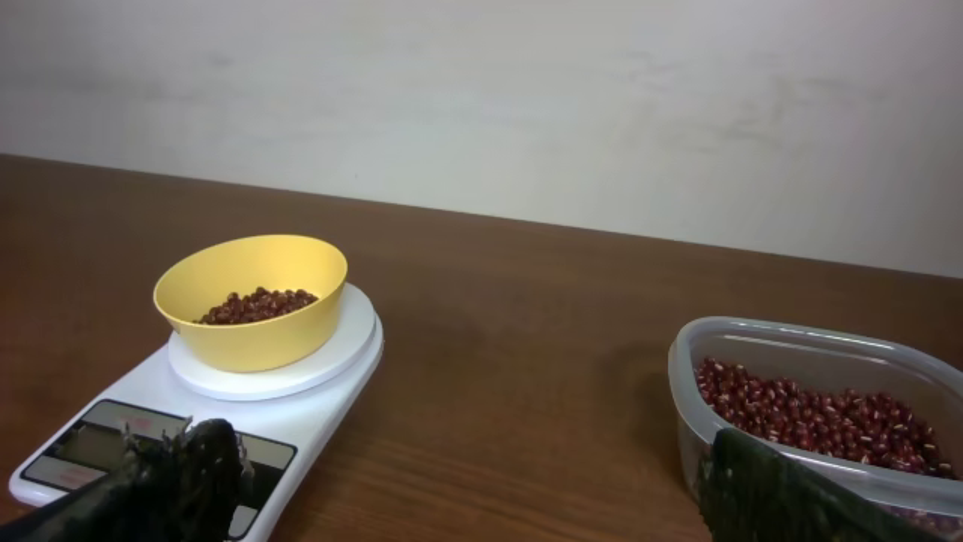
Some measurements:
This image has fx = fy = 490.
The approach-axis offset between the TCP and the pale yellow bowl at pixel (279,262) is 27.3 centimetres.
The left-right offset of the white scale at pixel (282,405) with respect to the end effector is 12.4 centimetres left.
With the gripper as reference, the pale yellow bowl at pixel (279,262) sits to the left.
Moving straight along its axis, the tool tip reaches the level of the white scale at pixel (282,405) after 17.0 centimetres.
